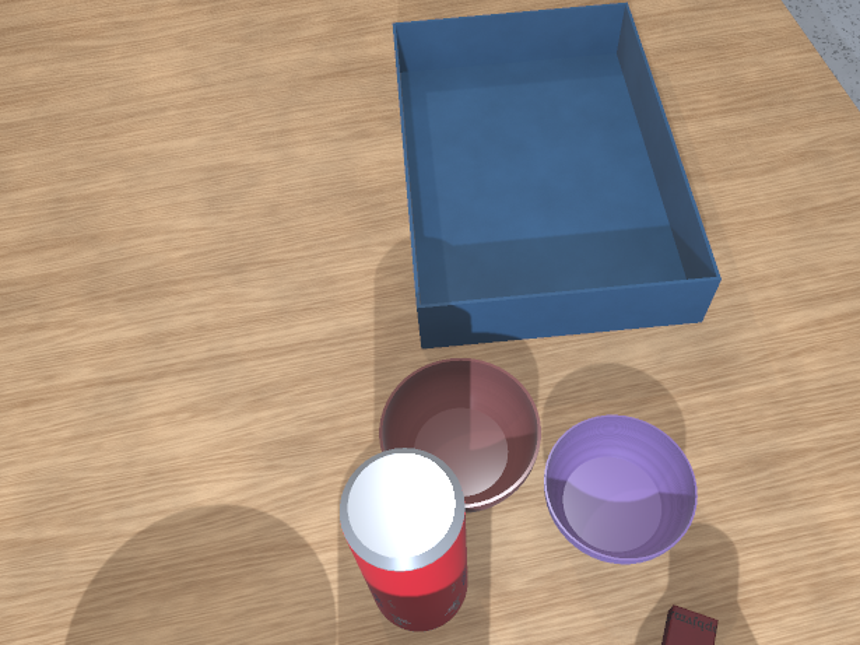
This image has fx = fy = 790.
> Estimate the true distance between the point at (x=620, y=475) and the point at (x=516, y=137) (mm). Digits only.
282
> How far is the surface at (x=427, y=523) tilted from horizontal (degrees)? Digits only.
0
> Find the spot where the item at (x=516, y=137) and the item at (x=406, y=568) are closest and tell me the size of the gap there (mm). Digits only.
124
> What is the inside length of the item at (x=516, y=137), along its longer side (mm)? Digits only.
264
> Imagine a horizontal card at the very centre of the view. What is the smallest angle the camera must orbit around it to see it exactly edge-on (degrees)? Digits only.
58
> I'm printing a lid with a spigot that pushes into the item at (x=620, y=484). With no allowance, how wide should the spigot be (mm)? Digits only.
80
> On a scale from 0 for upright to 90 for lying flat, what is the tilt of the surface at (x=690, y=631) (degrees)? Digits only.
90
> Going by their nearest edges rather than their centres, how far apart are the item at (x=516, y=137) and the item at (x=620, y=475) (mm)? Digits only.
76
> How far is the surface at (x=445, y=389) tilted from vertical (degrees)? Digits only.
36
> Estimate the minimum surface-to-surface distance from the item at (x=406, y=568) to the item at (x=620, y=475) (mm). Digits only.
51
